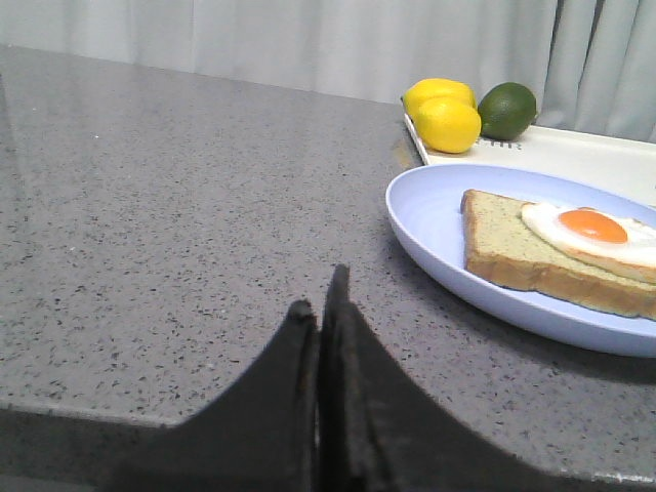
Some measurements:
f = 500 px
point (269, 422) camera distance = 0.067 meters
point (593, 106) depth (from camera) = 0.762 meters
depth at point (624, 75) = 0.743 meters
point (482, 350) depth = 0.249 meters
